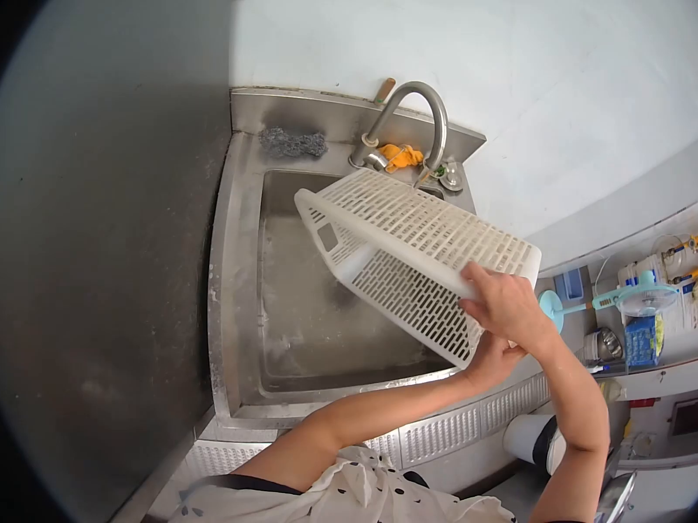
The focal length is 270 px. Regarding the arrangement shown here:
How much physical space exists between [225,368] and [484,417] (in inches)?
69.45

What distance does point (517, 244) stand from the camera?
1.250ft

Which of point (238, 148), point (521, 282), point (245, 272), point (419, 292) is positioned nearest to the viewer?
point (521, 282)

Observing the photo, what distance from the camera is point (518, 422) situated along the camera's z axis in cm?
144.0

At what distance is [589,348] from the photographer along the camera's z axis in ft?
6.453

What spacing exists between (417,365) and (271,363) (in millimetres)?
450

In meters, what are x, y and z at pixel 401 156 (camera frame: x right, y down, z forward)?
(0.141, -0.289, 0.689)

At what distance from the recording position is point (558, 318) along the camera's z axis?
6.257ft

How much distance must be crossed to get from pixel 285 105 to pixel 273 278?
1.580 feet

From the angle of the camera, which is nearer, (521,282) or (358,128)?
(521,282)

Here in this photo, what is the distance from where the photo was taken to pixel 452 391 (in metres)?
0.290

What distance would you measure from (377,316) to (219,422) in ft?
1.832

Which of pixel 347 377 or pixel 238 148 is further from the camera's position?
pixel 347 377

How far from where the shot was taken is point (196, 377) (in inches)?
16.01

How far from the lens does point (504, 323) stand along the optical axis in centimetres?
25.3

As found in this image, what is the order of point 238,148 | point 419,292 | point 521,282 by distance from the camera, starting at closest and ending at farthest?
point 521,282 → point 238,148 → point 419,292

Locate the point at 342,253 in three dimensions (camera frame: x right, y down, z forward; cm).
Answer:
(-1.8, -2.2, 74.8)

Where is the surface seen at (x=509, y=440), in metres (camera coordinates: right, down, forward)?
(1.177, 1.415, 1.439)

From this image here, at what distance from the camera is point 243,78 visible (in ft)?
1.540

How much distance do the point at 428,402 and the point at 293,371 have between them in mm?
499

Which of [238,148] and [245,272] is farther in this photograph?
[238,148]

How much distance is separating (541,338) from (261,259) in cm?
74.4

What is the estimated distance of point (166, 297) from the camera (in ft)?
0.988
